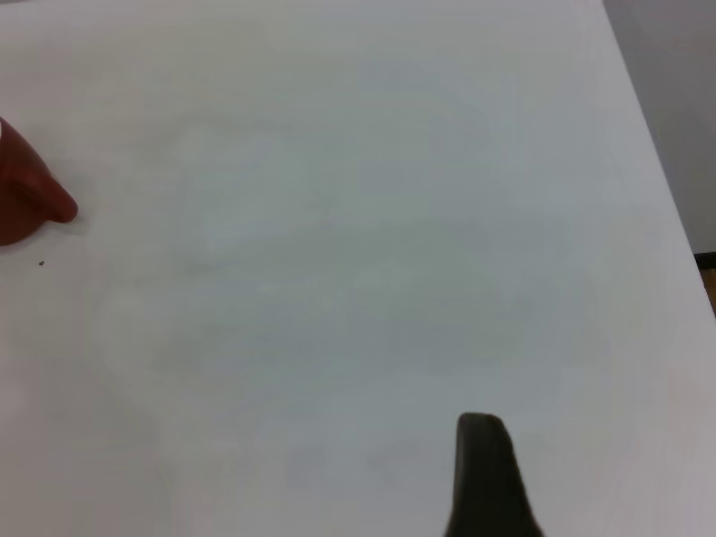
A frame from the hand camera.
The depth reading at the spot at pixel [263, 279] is 541mm.
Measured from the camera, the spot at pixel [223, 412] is 489mm away.
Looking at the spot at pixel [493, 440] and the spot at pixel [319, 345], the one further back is the spot at pixel [319, 345].
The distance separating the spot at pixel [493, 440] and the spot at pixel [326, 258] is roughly 436mm.
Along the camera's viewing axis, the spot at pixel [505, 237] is 547mm out.
